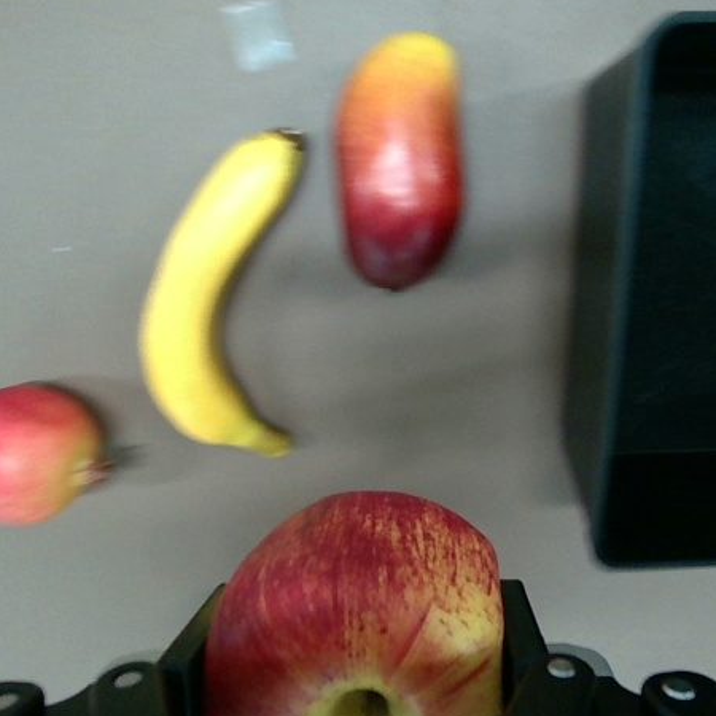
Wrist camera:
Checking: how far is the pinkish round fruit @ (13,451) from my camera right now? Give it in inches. 12.8 inches.
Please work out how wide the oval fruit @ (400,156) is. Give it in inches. 2.3 inches.
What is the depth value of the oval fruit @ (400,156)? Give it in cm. 27.7 centimetres.
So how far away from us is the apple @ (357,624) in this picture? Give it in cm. 11.6 centimetres.
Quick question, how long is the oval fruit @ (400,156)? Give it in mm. 114 millimetres.
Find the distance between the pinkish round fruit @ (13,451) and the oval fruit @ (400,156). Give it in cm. 25.4 centimetres.
